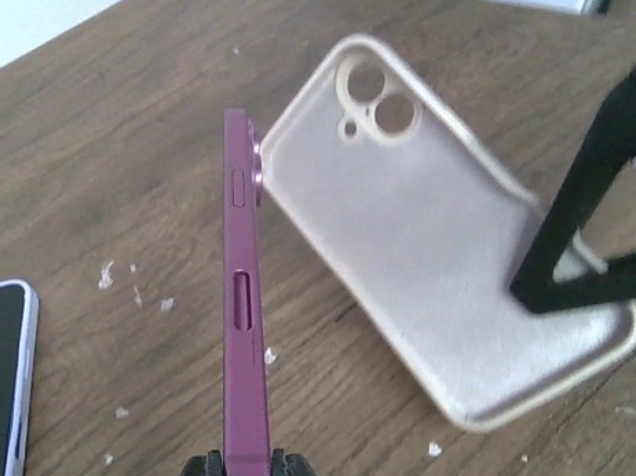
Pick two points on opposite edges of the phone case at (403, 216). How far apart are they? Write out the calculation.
Real size: about 15.9 cm
Edge pixels: (293, 102), (569, 388)
Size in pixels = sqrt((569 - 293)^2 + (388 - 102)^2) = 397 px
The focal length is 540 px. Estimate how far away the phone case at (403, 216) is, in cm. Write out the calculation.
Distance from the camera = focal length * real size / size in pixels = 540 * 15.9 / 397 = 21.6 cm
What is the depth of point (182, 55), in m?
0.437
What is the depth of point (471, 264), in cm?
20.6
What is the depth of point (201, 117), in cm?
38.5
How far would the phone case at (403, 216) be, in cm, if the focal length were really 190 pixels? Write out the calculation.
Distance from the camera = focal length * real size / size in pixels = 190 * 15.9 / 397 = 7.6 cm
